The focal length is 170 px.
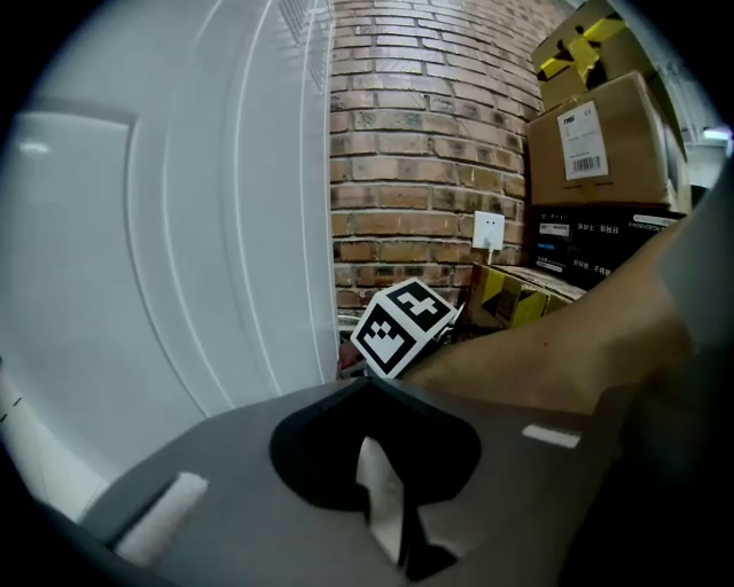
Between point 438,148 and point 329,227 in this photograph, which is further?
point 438,148

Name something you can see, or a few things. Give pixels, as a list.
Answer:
- stacked cardboard boxes [595,125]

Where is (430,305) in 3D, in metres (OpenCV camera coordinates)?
(0.065, 0.013, 0.166)

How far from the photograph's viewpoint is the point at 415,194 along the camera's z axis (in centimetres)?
34.5

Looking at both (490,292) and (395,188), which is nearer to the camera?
(490,292)

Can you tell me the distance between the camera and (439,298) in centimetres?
17.9

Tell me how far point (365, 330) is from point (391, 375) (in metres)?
0.05

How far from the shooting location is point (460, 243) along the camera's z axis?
37.3 centimetres

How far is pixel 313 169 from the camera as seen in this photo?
6.09 inches

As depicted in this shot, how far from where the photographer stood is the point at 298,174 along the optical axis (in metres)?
0.12

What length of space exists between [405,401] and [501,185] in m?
0.50

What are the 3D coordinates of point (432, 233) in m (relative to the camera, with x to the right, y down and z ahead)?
(0.155, -0.135, 0.370)

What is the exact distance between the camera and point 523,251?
36.0 cm

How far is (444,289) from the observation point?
0.41 metres

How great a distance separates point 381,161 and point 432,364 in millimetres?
398

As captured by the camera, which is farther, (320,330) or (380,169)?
(380,169)

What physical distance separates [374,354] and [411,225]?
12.11 inches

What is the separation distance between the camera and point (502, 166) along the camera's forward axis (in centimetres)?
29.9
